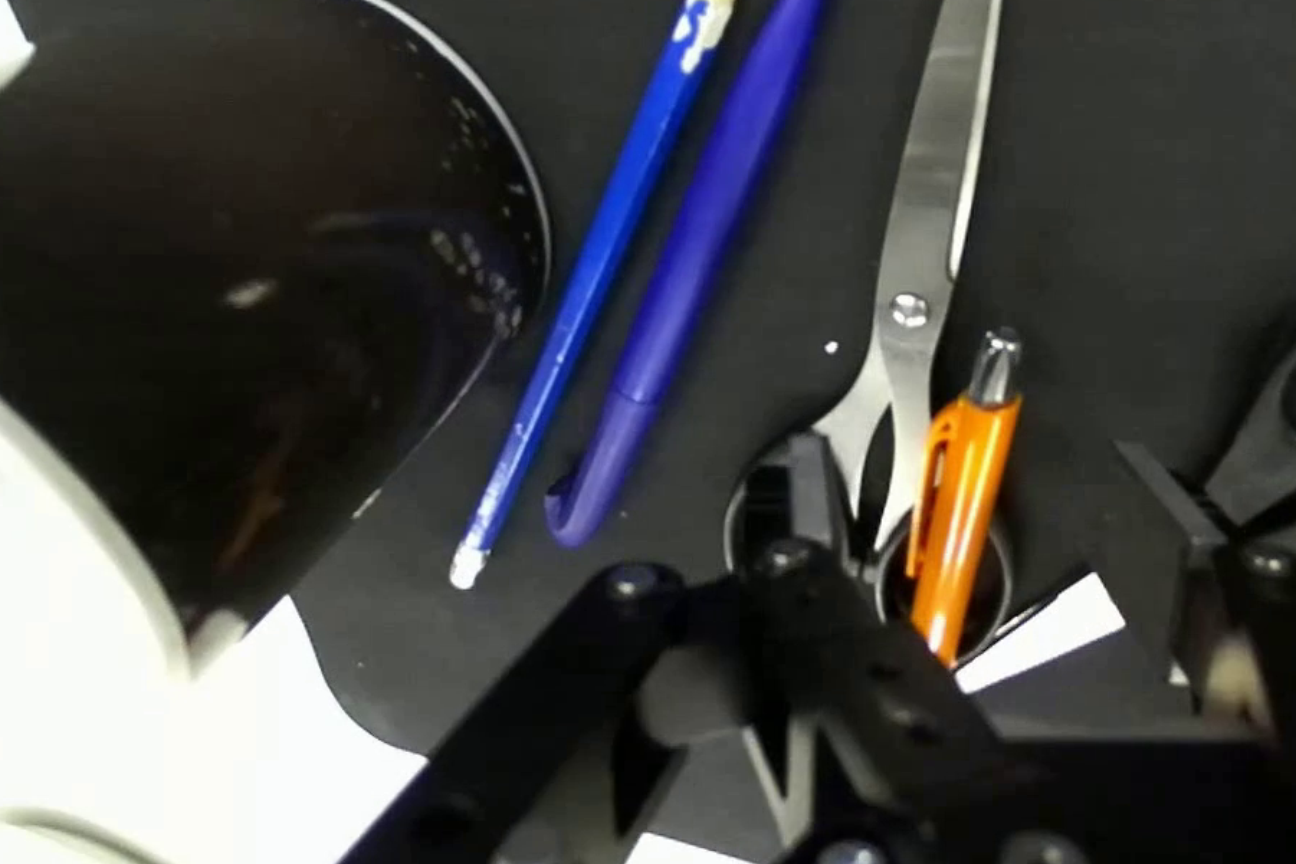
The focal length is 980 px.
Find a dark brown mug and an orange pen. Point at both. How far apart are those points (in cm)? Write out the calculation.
Dark brown mug: pixel (298, 180), depth ≈ 14.0 cm
Orange pen: pixel (965, 516), depth ≈ 18.1 cm
Gap in the image plane ≈ 11.6 cm
Depth gap = 18.1 - 14.0 = 4.1 cm
Total distance = √(gap in the image plane² + depth gap²) = √(11.6² + 4.1²) = 12.3 cm
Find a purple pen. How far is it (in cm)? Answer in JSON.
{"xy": [706, 239], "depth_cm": 17.1}
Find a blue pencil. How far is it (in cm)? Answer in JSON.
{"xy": [599, 252], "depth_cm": 18.0}
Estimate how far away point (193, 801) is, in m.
0.435
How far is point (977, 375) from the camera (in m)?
0.170
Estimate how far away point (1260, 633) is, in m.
0.101
